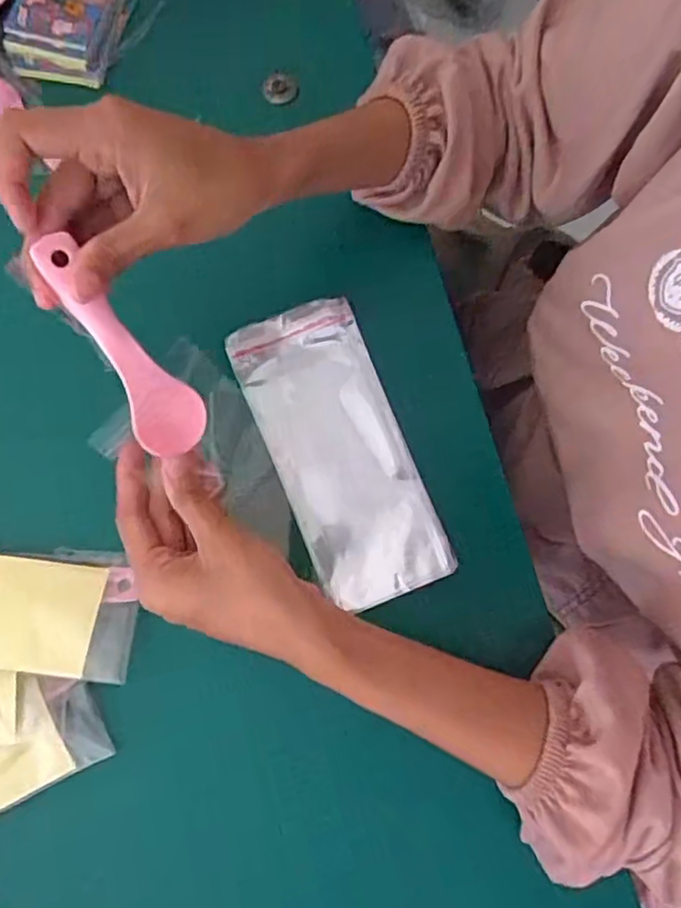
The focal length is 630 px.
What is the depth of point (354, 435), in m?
0.374
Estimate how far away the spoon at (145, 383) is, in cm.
29.3
